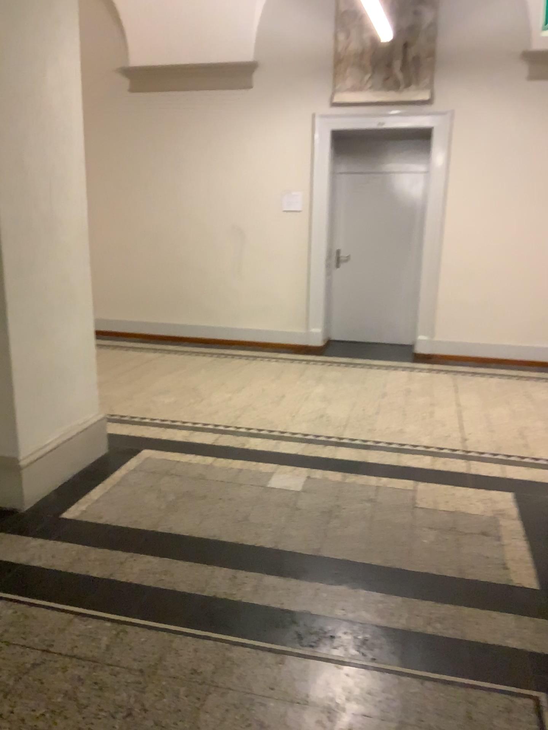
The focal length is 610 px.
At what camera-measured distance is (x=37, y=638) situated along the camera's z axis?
84.1 inches

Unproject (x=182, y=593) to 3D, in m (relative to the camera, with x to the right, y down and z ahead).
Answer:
(-0.35, 0.93, 2.41)

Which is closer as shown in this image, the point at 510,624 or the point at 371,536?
the point at 510,624

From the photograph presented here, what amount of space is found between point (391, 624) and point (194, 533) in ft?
3.35

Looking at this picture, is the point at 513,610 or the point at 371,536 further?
the point at 371,536

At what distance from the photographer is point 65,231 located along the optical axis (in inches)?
130

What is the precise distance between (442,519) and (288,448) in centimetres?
121

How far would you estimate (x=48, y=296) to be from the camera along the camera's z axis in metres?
3.18

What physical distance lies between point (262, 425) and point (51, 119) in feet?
7.72

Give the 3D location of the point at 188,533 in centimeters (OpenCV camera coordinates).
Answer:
(-39, 82, 286)

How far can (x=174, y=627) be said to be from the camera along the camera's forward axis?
2203mm

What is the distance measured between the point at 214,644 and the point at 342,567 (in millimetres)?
695

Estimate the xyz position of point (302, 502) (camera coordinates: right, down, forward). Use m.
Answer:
(0.16, 0.76, 3.20)

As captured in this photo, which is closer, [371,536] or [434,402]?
[371,536]

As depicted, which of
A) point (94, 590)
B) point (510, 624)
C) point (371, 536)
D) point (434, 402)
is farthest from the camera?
point (434, 402)

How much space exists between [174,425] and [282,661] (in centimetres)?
244

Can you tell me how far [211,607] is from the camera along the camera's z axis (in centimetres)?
232

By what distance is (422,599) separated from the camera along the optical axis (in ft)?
7.85

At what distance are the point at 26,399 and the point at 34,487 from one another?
469mm

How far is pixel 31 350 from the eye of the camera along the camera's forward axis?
3062 millimetres

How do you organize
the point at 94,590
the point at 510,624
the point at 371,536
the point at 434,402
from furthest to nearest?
the point at 434,402
the point at 371,536
the point at 94,590
the point at 510,624

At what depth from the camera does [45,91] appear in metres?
3.02

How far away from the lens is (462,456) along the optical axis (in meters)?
3.80
